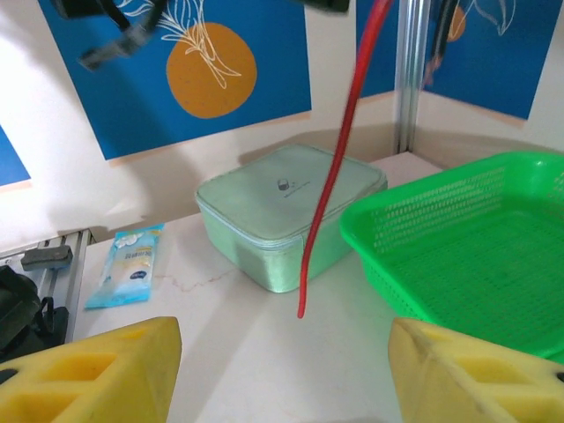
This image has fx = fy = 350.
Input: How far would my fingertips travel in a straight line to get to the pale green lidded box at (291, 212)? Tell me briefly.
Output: Something like 39.2 centimetres.
